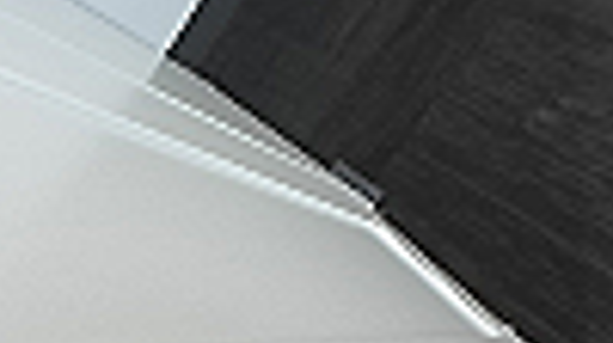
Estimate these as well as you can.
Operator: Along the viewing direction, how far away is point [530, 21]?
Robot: 88 cm
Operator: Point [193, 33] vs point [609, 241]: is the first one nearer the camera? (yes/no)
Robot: no
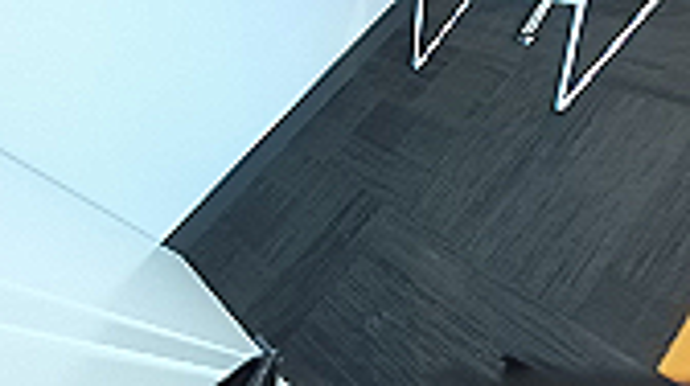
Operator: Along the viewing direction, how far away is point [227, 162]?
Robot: 117 cm
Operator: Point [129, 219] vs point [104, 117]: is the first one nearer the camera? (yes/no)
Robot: no
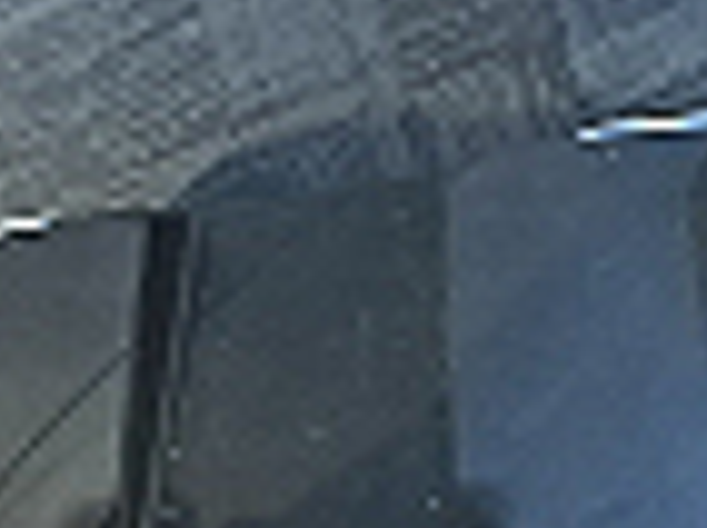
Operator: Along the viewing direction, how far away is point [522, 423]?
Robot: 42 cm
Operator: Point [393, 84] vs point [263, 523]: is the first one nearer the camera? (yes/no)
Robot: no
